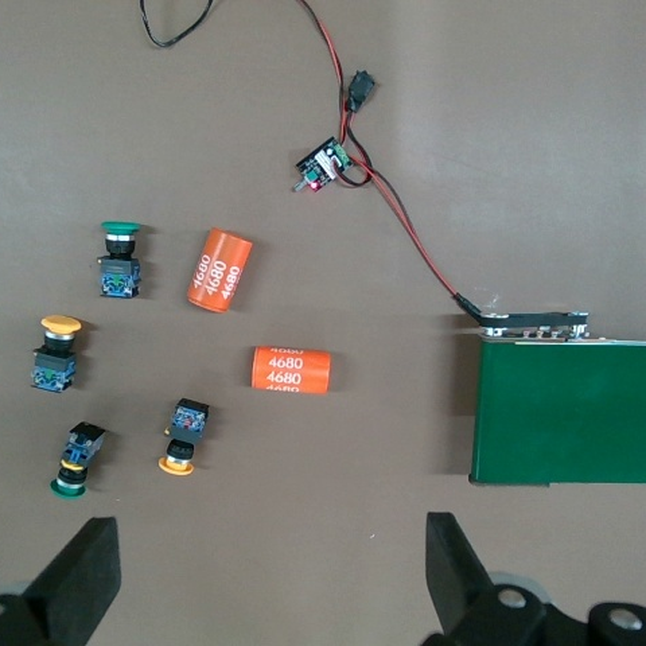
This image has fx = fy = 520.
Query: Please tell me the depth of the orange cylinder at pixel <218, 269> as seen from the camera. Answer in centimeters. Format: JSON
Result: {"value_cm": 52.9}
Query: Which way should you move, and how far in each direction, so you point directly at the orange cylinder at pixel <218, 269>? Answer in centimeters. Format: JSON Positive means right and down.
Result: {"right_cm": -8.1, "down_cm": -9.0}
